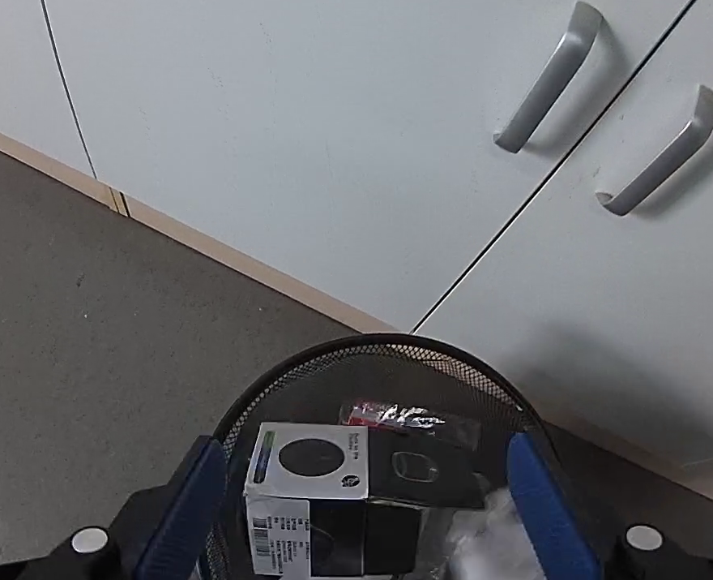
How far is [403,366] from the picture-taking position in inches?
13.64

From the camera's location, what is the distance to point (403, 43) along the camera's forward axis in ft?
0.788

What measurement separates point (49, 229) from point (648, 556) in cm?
71.2

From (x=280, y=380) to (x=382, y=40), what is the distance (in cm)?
20.5

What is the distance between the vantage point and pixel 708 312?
11.68 inches

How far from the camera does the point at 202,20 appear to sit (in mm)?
275

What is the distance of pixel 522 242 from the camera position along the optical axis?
334 millimetres

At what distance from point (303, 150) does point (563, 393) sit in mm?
368

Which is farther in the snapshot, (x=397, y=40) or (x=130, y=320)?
(x=130, y=320)

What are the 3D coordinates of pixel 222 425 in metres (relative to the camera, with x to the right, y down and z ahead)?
(-0.078, 0.077, 0.275)

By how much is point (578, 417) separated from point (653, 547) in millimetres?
531

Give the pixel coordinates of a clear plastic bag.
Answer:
(490, 549)

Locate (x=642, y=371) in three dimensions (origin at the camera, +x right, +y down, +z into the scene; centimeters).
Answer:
(26.0, 7.1, 39.9)

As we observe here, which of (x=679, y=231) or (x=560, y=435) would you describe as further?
(x=560, y=435)

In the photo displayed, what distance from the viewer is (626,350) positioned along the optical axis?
385 mm

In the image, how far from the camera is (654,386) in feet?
1.351

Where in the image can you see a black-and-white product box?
(312, 468)

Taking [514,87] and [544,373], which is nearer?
[514,87]

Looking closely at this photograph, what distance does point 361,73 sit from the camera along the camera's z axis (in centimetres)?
26.9
